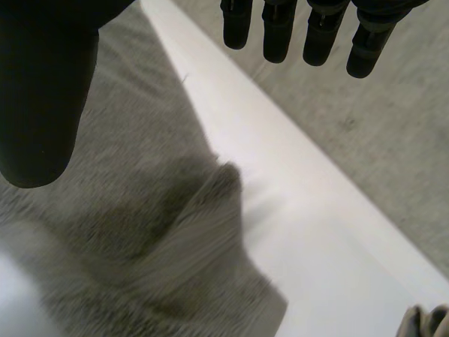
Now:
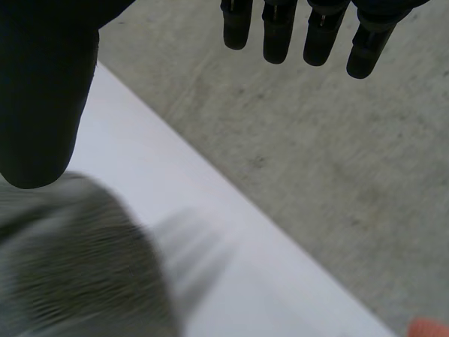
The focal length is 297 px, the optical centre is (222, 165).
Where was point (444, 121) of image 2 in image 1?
out of view
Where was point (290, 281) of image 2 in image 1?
[378, 243]
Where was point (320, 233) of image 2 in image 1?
[412, 203]
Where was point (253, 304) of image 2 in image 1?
[344, 253]
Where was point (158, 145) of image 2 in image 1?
[247, 100]
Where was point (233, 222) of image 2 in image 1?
[320, 179]
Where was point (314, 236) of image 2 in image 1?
[404, 206]
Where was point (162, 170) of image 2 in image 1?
[253, 121]
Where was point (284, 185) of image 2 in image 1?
[375, 150]
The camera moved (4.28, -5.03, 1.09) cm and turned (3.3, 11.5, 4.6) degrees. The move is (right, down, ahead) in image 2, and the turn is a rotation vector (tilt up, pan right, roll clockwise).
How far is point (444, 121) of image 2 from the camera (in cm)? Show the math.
In image 1: out of view, so can't triangulate
Depth by eye: about 44.0 cm
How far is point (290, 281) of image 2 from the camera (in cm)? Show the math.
In image 1: (378, 243)
Lens distortion: small
Without the rotation = (378, 243) rotated by (-3.3, -11.5, -4.6) degrees = (316, 245)
Parallax in y = 245 - 281 = -36 px
Pixels from centre = 245 - 165 = 80 px
Depth = (focal length * move down - pixels from centre * move ahead) / parallax = (297 * (-5.03) - 80 * 1.09) / (-36) = (-1493.91 - 87.2) / (-36) = -1581.11 / (-36) = 43.9 cm
